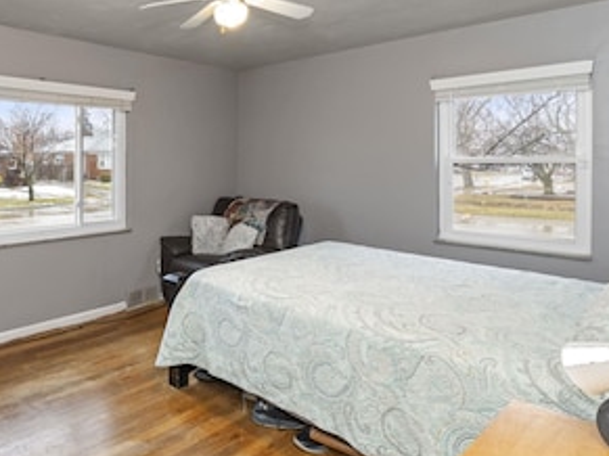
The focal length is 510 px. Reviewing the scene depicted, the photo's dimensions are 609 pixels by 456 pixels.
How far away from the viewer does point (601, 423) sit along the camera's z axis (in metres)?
1.40

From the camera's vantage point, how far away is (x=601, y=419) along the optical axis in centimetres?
141

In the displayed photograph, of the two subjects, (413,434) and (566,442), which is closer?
(566,442)

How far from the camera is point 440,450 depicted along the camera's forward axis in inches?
82.2

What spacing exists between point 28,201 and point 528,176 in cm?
358

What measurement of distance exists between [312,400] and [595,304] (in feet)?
3.69

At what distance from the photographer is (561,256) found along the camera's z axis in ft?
12.7

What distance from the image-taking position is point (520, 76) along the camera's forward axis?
379cm

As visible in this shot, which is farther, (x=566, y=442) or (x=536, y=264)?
(x=536, y=264)

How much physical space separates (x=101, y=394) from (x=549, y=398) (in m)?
2.10

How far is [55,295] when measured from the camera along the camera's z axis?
12.0 ft

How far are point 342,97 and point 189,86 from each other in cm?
139

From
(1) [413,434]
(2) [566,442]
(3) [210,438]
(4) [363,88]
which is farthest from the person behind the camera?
(4) [363,88]

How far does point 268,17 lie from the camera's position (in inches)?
132

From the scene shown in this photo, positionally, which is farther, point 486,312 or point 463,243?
point 463,243

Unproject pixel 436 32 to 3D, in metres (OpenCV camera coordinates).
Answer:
(0.90, -1.48, 4.04)

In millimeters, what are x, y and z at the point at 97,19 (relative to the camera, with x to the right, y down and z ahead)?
(-1400, -1419, 3072)

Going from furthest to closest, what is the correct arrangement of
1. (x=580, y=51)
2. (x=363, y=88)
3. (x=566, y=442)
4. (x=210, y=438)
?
1. (x=363, y=88)
2. (x=580, y=51)
3. (x=210, y=438)
4. (x=566, y=442)

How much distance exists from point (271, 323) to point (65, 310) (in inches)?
82.9

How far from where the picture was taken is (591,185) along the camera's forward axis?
376 centimetres

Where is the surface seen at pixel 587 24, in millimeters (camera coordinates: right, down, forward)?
(1646, -1297, 3615)

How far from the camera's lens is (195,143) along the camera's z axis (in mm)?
4753

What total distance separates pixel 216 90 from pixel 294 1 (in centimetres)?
205
